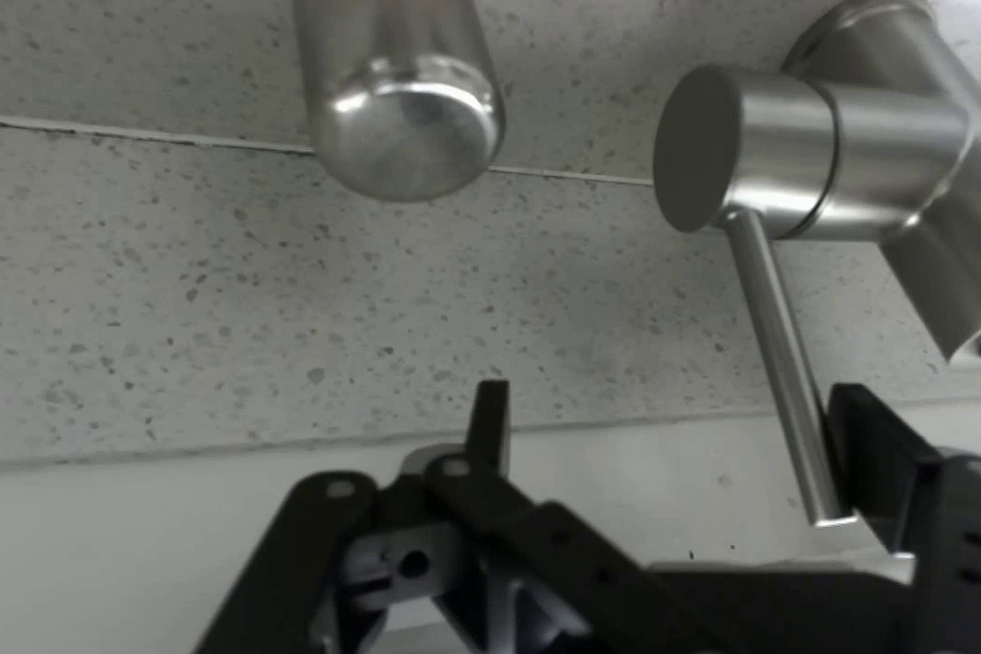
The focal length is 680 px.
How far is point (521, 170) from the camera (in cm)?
25.7
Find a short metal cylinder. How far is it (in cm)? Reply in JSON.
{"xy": [404, 120], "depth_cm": 14.3}
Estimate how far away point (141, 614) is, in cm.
14.0
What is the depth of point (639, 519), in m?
0.194
